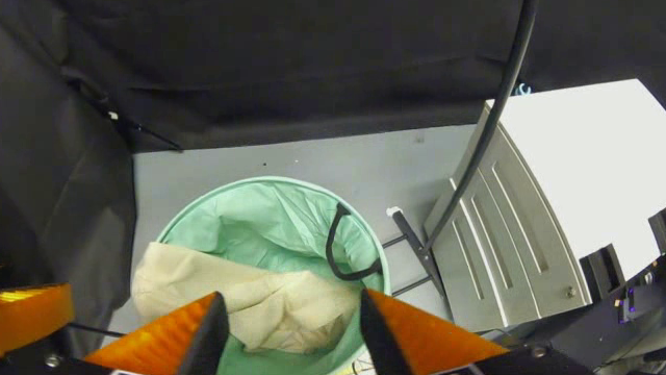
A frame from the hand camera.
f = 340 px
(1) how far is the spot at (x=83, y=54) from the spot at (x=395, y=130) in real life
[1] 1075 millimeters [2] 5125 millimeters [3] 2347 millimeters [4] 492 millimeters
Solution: [1] 1075 millimeters
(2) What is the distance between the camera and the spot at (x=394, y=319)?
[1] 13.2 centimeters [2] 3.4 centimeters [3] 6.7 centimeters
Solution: [1] 13.2 centimeters
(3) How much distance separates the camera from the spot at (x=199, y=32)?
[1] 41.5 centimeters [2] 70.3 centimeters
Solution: [2] 70.3 centimeters
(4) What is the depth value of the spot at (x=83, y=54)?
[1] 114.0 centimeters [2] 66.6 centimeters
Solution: [2] 66.6 centimeters
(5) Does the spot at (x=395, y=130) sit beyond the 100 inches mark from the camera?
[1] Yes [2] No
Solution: [2] No
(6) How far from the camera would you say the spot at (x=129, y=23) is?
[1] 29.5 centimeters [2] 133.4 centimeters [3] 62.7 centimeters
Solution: [3] 62.7 centimeters
